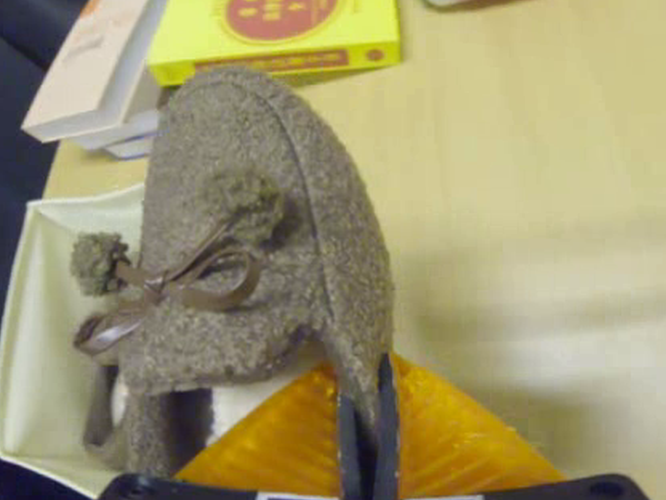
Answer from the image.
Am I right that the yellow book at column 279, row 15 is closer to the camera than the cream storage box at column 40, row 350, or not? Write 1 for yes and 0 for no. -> 0
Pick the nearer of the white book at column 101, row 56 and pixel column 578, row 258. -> It looks like pixel column 578, row 258 is nearer.
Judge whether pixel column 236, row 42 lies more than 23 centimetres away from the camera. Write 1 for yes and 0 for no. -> 1
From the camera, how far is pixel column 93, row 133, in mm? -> Depth: 571 millimetres.
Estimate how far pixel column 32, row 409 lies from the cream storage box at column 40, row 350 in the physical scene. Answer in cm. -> They're about 6.6 centimetres apart.
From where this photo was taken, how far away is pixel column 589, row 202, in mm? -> About 355 millimetres.
